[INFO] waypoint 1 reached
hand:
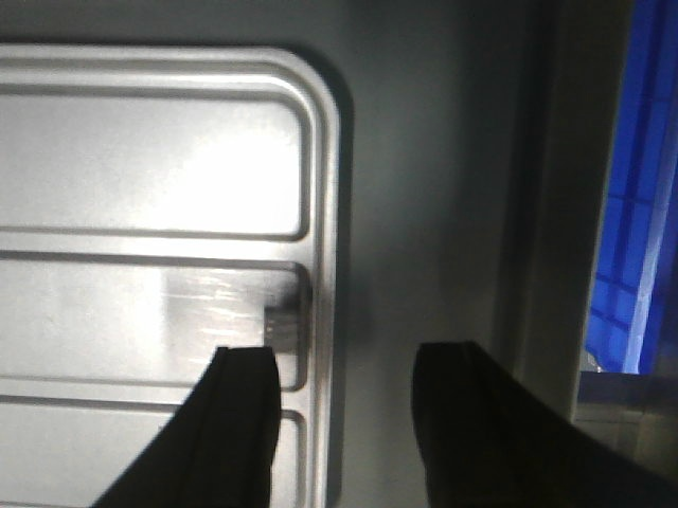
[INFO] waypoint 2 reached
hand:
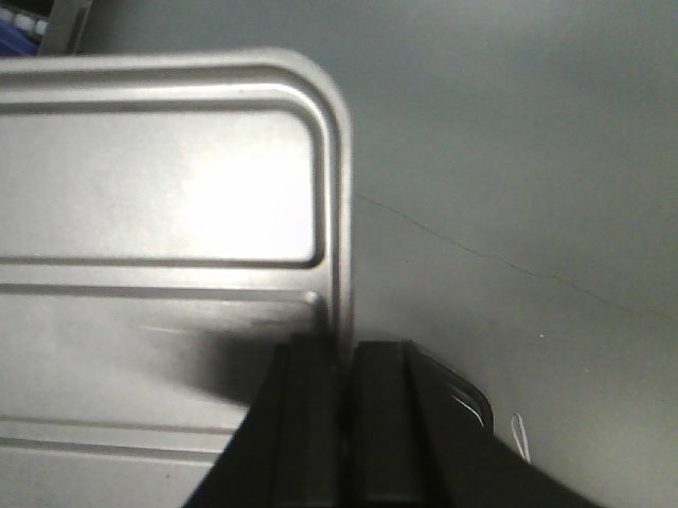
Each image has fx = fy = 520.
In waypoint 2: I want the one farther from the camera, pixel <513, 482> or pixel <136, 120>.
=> pixel <136, 120>
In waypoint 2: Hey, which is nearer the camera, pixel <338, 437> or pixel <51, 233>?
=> pixel <338, 437>
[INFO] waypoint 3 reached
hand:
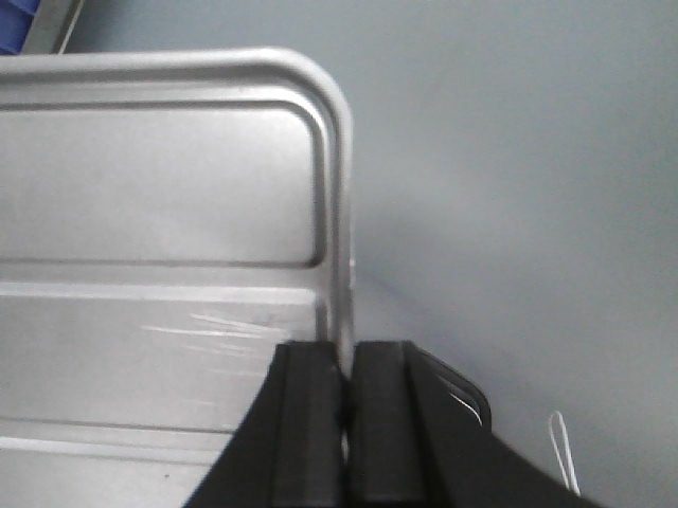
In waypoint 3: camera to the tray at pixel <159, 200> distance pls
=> approximately 12.0 cm
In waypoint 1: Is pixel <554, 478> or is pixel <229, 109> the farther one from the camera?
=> pixel <229, 109>
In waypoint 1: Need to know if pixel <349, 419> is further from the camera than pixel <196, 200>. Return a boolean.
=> true
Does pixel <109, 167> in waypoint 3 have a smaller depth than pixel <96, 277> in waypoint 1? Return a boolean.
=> true
